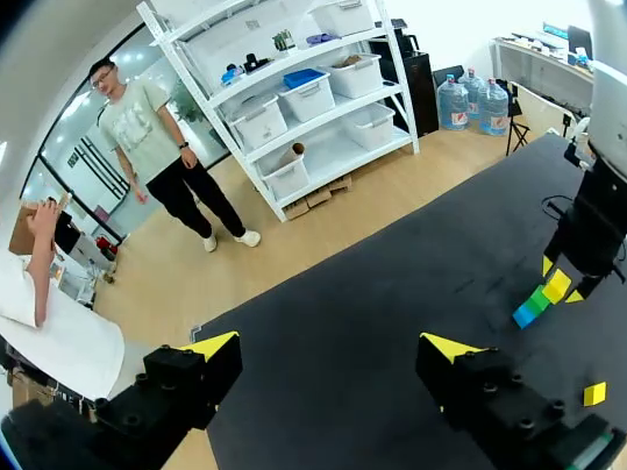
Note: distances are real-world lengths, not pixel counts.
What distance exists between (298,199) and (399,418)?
1583mm

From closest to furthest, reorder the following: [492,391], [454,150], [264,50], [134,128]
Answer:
[492,391], [134,128], [264,50], [454,150]

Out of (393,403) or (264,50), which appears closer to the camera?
(393,403)

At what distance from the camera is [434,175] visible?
1467 millimetres

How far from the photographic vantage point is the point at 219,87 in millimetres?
1333

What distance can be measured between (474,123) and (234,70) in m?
1.92

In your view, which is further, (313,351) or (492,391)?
(313,351)

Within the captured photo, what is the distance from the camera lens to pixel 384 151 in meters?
1.59

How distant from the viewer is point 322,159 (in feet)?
5.64

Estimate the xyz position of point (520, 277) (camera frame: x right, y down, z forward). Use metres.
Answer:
(0.343, 0.066, 0.295)

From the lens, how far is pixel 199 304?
156.9cm

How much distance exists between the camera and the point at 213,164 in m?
2.93

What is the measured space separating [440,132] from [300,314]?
1.97 m

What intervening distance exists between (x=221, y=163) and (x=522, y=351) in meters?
3.20

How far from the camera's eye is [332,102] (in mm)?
1281

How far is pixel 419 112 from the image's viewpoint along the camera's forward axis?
5.241 ft

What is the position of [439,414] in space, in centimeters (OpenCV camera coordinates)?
(17.0, 24.6, 23.5)

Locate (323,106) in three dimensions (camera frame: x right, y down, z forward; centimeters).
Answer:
(5.2, -74.6, 128.1)

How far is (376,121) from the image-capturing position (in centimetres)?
143.7

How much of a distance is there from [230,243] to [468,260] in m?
1.72

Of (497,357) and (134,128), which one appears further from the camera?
(134,128)

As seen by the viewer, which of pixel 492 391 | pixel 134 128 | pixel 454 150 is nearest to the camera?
pixel 492 391

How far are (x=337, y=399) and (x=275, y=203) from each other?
1.42m
